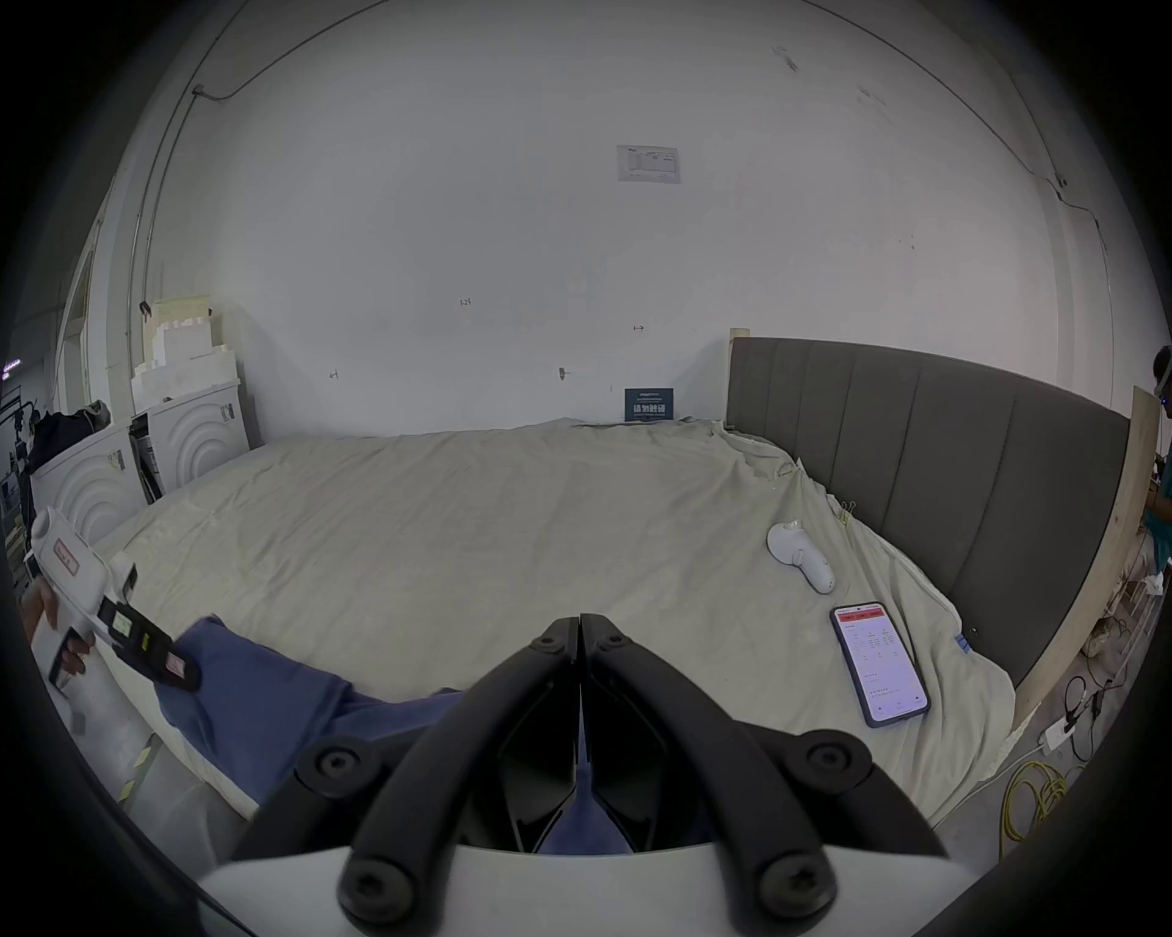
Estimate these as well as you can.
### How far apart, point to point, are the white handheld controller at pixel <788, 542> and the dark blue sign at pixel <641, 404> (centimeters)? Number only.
87.4

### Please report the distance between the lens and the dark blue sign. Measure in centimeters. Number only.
122.3

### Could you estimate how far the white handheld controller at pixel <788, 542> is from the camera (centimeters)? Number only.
41.9

